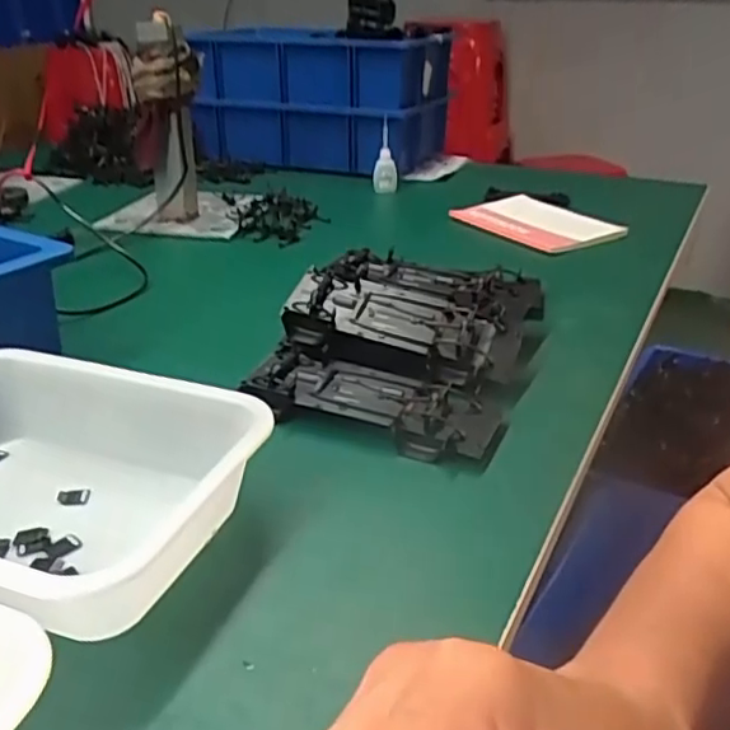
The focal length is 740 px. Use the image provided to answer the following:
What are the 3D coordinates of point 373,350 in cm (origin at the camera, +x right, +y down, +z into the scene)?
(0.7, -1.2, 59.7)

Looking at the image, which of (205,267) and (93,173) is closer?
(205,267)

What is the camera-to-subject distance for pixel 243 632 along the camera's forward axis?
14.98 inches

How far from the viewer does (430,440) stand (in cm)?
52.0

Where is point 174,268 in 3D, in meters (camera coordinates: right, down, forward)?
(-0.216, -0.109, 0.842)

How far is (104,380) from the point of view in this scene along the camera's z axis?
0.502m

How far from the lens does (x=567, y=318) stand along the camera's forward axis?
72.7 cm

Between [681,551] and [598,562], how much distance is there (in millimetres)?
545

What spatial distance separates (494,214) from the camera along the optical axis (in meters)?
1.041

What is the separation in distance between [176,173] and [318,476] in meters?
0.608

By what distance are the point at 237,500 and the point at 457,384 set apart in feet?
0.695

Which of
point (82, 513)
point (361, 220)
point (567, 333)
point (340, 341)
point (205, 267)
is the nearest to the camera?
point (82, 513)

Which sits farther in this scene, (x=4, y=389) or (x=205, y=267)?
(x=205, y=267)

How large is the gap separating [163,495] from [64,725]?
0.170 meters

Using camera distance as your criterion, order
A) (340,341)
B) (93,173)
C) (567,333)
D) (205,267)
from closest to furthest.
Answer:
(340,341), (567,333), (205,267), (93,173)

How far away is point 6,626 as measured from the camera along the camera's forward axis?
0.310m

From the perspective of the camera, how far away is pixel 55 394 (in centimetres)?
51.5

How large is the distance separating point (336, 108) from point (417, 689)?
1.188 meters

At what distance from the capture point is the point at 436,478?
502 mm

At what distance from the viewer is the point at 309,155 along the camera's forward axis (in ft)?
4.264

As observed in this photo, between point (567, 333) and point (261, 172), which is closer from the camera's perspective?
point (567, 333)

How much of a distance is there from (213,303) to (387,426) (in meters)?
0.354

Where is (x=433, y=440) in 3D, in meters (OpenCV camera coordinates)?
(0.048, 0.053, 0.519)
